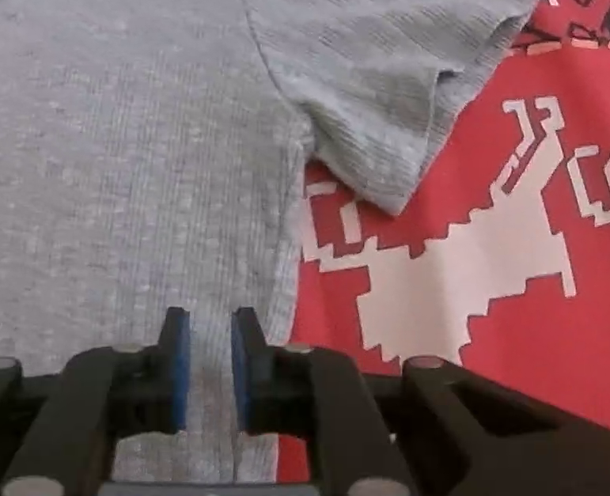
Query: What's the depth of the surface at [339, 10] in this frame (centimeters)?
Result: Approximately 23.0cm.
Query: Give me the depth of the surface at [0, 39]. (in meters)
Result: It's 0.225m away.
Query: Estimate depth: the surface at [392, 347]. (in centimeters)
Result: Approximately 20.0cm.
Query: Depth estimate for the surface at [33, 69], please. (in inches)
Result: 8.7in, roughly.
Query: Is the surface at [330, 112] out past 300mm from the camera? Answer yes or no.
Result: no
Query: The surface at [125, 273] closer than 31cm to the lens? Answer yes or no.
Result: yes
